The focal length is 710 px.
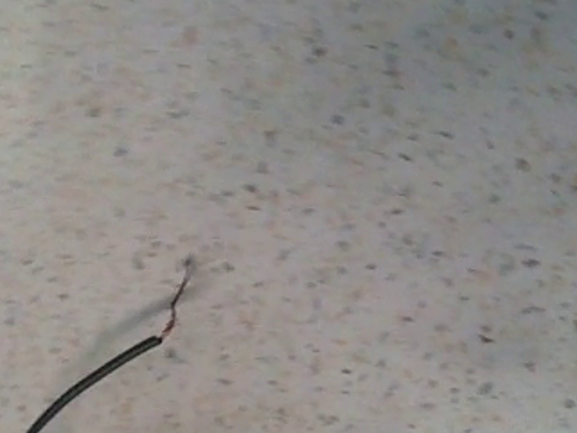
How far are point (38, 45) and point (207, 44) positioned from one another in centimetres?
7.0

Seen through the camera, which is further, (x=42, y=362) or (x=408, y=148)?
(x=42, y=362)

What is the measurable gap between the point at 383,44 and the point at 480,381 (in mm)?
93

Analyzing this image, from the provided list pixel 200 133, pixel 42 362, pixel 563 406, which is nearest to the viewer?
pixel 563 406

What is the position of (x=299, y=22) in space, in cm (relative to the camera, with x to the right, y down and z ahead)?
(0.3, -5.4, 20.5)

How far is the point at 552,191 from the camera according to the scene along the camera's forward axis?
0.561ft

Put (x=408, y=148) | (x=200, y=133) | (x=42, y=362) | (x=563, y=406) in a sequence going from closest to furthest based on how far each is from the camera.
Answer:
(x=563, y=406) → (x=408, y=148) → (x=200, y=133) → (x=42, y=362)

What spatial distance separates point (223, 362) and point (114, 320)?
4.4cm

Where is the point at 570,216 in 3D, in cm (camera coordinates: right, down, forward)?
(6.9, 0.0, 16.9)

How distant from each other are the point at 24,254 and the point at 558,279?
0.180m

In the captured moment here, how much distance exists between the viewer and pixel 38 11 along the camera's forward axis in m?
0.252

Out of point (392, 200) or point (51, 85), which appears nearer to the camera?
point (392, 200)

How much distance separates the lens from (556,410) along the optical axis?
0.551 ft

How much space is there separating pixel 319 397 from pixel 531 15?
115mm

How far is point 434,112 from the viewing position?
186 millimetres

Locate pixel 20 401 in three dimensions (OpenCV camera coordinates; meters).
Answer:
(-0.097, 0.067, 0.251)

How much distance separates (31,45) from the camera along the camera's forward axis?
25.3 cm

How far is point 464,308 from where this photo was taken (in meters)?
0.180

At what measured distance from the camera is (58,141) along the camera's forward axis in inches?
9.68

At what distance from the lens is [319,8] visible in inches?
7.97

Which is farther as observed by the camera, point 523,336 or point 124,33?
point 124,33

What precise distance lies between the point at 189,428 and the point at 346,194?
0.089 metres

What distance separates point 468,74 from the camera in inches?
7.17
